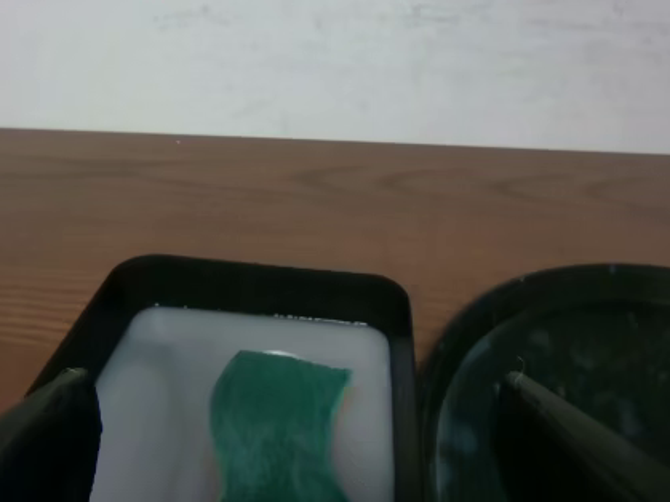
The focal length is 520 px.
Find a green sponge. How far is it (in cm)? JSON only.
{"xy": [277, 397], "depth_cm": 25.3}
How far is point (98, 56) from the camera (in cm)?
57.2
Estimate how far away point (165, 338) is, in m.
0.326
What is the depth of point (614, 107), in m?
0.567
